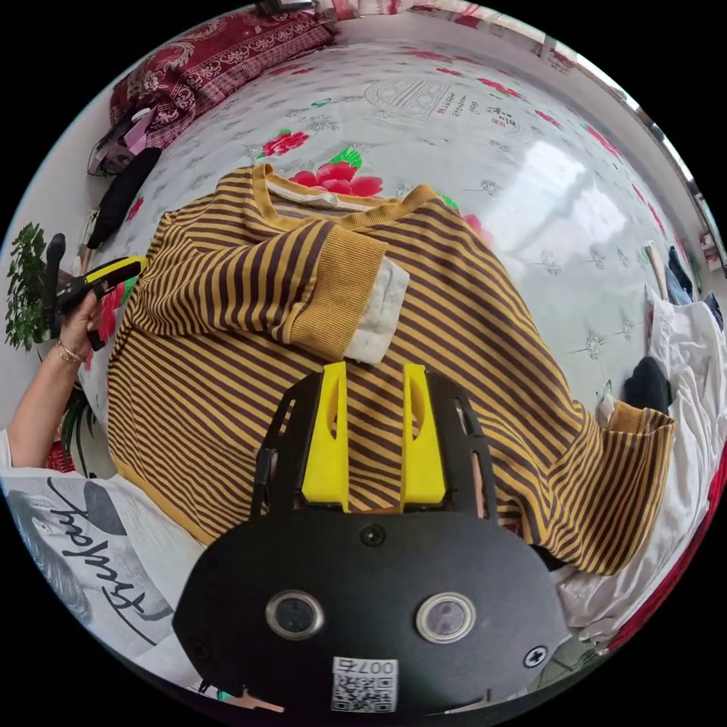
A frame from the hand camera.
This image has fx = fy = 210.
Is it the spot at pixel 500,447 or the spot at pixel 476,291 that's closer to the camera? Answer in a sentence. Pretty sure it's the spot at pixel 500,447.
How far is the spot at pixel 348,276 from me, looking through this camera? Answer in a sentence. The camera is 14.3 centimeters from the spot at pixel 348,276.
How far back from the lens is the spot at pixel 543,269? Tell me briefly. Estimated at 16.9 centimeters.
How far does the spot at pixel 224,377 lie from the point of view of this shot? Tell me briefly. Around 17.9 centimeters.
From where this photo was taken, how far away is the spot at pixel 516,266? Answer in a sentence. It's 17.2 centimeters away.
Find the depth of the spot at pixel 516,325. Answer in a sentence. The depth is 15.3 centimeters.
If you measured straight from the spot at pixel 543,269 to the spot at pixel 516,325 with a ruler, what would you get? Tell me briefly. Around 10.2 centimeters, point to point.
